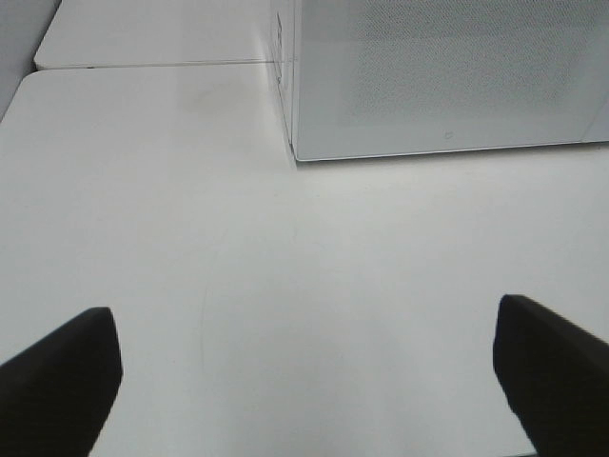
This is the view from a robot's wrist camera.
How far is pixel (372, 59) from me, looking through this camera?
Pixel (372, 59) sits 14.2 inches from the camera.
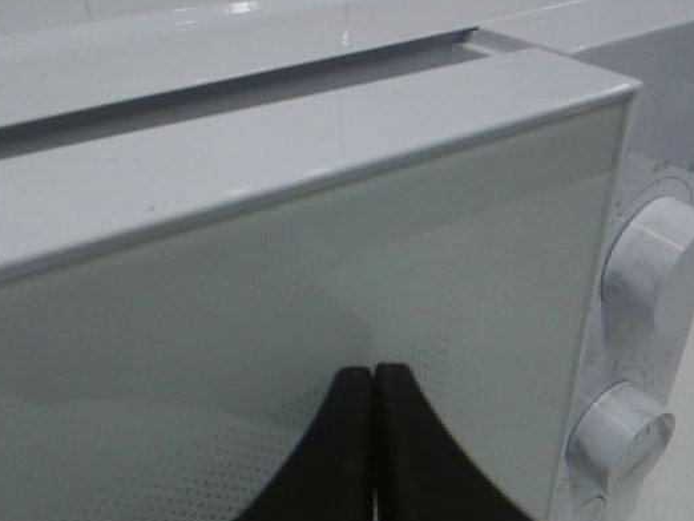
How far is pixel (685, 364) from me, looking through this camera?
Pixel (685, 364) sits 18.5 inches from the camera.
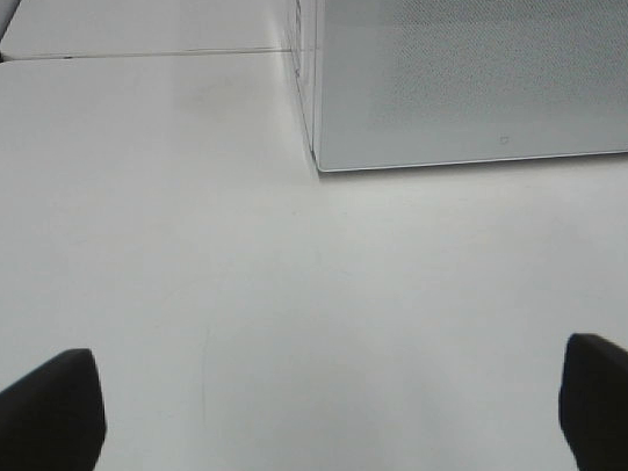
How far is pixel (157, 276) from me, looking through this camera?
Pixel (157, 276) sits 14.9 inches from the camera.
